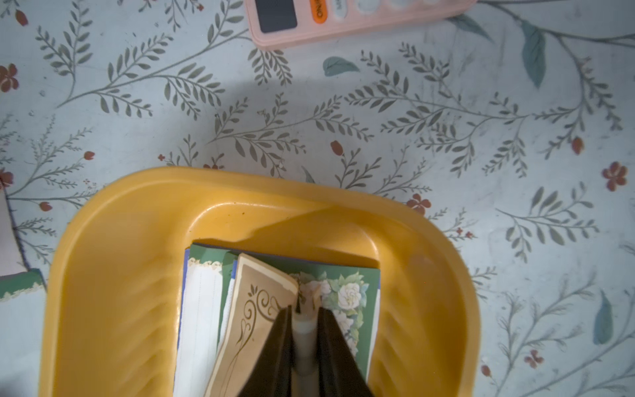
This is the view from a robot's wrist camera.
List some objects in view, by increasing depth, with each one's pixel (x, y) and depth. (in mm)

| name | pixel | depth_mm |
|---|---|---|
| green and white card | [207, 271] | 133 |
| green floral card | [352, 293] | 135 |

